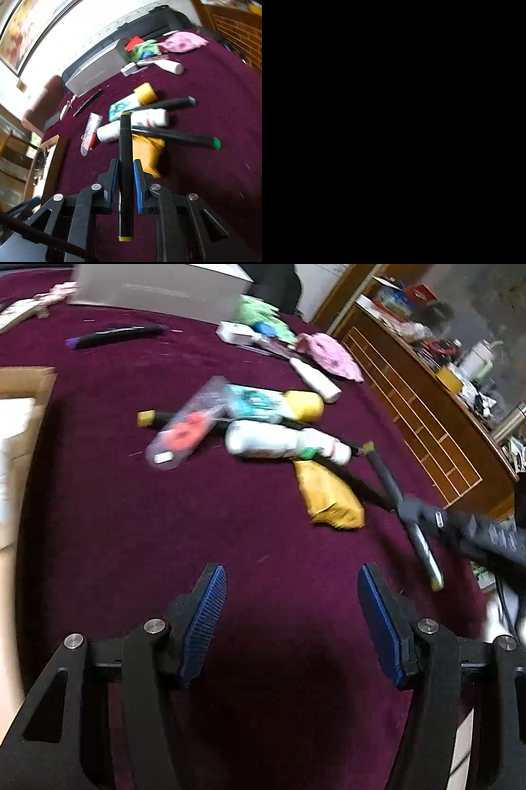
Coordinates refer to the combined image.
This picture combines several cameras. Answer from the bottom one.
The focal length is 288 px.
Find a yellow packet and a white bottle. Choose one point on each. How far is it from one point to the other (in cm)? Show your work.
Yellow packet: pixel (329, 498), depth ≈ 25.9 cm
White bottle: pixel (282, 442), depth ≈ 27.7 cm
Offset in the image plane ≈ 7.0 cm
Depth offset = 27.7 - 25.9 = 1.8 cm
Straight-line distance = √(offset in the image plane² + depth offset²) = √(7.0² + 1.8²) = 7.2 cm
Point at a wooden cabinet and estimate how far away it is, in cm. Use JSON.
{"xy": [418, 404], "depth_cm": 95.5}
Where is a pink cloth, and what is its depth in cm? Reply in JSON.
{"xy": [329, 356], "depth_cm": 49.6}
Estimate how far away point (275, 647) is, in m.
0.184
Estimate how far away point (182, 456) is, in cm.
23.3
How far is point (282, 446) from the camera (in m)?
0.277
